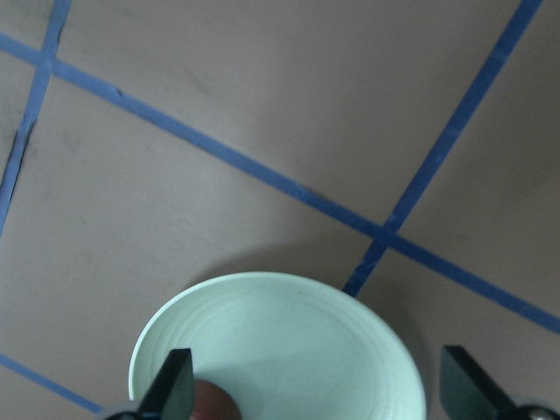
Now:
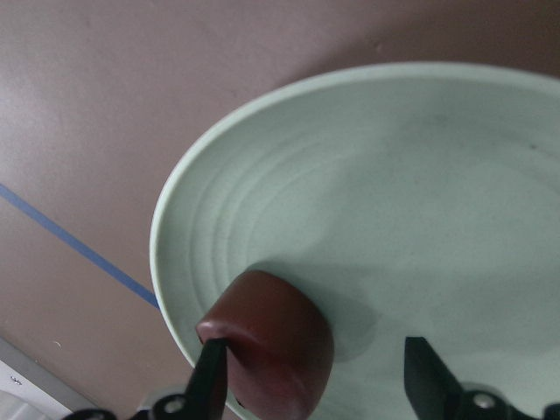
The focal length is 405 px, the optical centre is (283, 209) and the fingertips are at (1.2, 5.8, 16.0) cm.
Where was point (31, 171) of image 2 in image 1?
[24, 340]
